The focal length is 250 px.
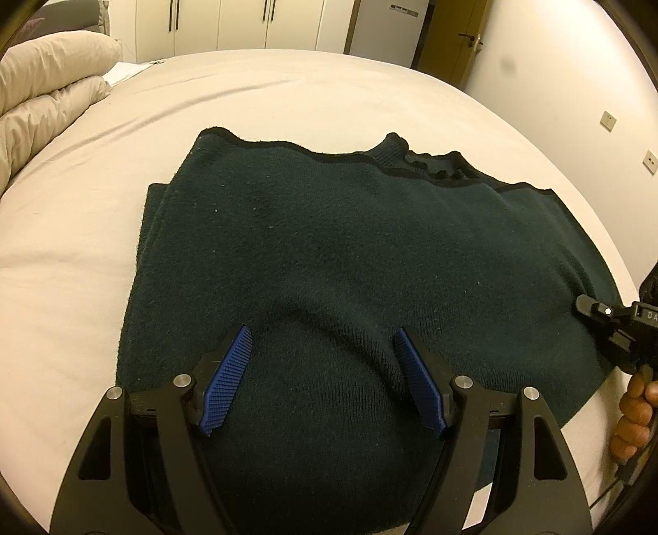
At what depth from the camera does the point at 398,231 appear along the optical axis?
14.1 centimetres

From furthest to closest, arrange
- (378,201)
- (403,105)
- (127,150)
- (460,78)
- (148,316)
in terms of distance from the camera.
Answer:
1. (460,78)
2. (403,105)
3. (127,150)
4. (378,201)
5. (148,316)

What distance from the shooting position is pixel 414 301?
119mm

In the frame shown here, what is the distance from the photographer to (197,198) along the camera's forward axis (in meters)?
0.125

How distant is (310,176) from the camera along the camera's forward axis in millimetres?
155

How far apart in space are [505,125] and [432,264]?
795mm

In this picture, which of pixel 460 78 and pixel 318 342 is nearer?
pixel 318 342

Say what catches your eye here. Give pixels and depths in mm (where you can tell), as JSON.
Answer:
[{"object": "white bed", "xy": [287, 90], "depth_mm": 346}, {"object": "dark green knit sweater", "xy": [350, 246], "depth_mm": 130}, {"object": "wooden door", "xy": [452, 37]}, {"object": "folded beige duvet", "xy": [45, 95]}]

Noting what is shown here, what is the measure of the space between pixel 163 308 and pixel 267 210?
0.243 feet

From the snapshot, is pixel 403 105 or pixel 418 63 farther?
pixel 418 63

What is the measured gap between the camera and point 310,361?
9.9cm

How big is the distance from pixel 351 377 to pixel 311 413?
0.88 inches

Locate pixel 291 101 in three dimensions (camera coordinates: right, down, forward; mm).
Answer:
(-49, -237, 308)

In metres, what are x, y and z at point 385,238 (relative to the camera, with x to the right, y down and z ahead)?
(0.034, -0.015, 0.137)

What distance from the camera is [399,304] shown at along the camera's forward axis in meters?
0.118

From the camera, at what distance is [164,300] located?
95 mm

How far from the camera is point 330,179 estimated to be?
159 mm

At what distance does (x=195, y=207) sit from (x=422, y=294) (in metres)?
0.129
